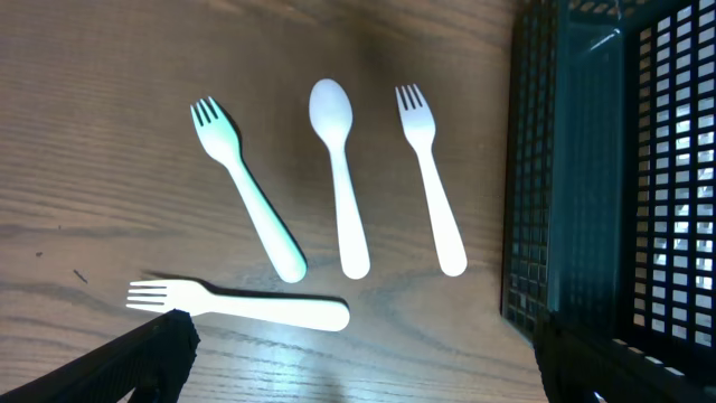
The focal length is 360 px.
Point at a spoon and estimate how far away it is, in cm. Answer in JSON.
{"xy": [329, 104], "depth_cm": 28.6}
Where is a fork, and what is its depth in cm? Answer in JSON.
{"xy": [416, 115], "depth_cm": 29.3}
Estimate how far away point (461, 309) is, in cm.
29.4
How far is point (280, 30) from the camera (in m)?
0.292
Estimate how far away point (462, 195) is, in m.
0.299
